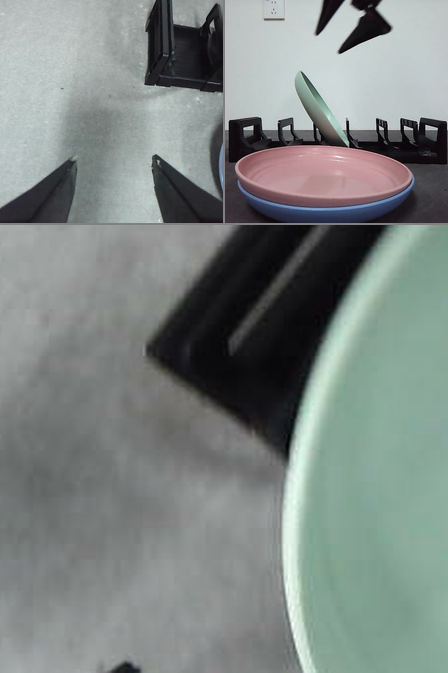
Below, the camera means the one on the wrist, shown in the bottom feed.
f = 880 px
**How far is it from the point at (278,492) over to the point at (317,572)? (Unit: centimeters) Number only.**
17.2

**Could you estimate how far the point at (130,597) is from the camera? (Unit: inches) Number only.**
15.5

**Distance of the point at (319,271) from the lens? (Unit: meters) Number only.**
0.335

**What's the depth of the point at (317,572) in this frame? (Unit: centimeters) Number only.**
20.3

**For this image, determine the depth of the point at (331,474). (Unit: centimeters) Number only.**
20.2

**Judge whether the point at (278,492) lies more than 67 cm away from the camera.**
Nope.

